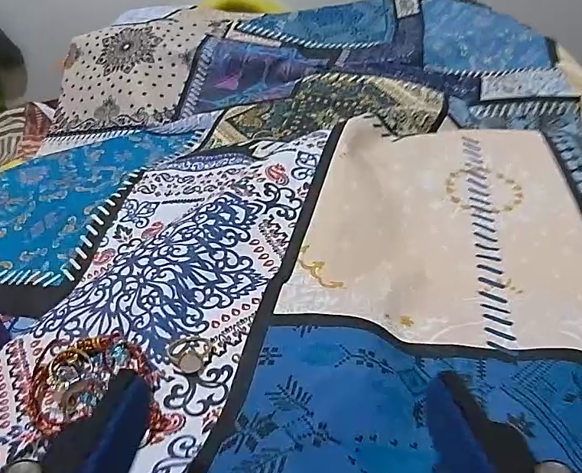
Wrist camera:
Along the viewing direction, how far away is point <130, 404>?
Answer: 9.6 cm
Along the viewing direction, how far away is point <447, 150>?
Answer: 33.3 cm
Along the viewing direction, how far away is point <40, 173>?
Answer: 41.2 cm
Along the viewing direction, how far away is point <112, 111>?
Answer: 61.6 cm
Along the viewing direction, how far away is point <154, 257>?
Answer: 23.1 cm
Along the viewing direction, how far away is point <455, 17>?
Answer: 66.8 cm
